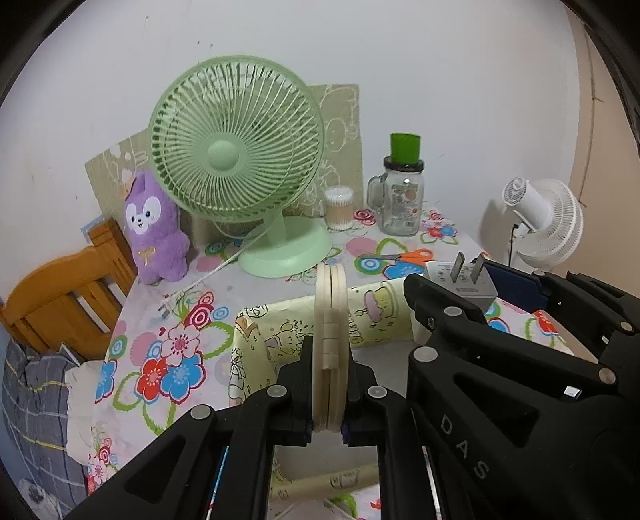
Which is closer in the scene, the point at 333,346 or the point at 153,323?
the point at 333,346

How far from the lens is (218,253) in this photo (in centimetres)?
46.2

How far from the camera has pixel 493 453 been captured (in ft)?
0.100

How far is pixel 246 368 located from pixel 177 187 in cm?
22.7

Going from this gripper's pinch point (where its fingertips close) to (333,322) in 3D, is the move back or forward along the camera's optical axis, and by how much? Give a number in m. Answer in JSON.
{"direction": "back", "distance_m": 0.061}

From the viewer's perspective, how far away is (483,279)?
11.3 cm

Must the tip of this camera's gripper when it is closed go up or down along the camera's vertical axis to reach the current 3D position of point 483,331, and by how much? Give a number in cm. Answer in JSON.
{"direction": "up", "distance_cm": 1.8}

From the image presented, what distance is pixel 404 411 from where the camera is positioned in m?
0.062

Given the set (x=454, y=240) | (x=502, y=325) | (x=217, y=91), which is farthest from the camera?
(x=454, y=240)

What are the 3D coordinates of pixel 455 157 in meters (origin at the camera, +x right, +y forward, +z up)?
(0.344, 0.515, 0.316)

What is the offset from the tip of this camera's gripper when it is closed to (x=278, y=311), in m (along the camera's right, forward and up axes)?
(-0.039, 0.082, 0.007)

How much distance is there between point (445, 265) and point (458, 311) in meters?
0.045

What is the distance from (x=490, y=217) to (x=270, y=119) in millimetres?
789

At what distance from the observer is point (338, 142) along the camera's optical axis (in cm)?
44.4

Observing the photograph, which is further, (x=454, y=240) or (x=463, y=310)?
(x=454, y=240)

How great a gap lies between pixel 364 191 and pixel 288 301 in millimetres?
399

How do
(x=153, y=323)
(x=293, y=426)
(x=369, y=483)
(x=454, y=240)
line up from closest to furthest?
(x=293, y=426)
(x=369, y=483)
(x=153, y=323)
(x=454, y=240)

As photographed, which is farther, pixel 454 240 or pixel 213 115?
pixel 454 240

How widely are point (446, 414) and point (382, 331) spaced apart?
0.689 ft

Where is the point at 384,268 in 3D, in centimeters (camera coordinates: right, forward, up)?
(9.7, 38.0, 1.7)

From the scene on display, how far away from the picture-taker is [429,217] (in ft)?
1.616

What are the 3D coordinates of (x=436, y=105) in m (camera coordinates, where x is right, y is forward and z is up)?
(0.262, 0.416, 0.402)

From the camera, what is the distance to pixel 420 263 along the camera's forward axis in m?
0.381

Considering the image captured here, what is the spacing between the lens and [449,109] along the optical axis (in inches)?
16.82

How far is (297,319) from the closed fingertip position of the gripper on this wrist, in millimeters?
94

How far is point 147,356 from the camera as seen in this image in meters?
0.287

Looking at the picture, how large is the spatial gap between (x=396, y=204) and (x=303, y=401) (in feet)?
1.294
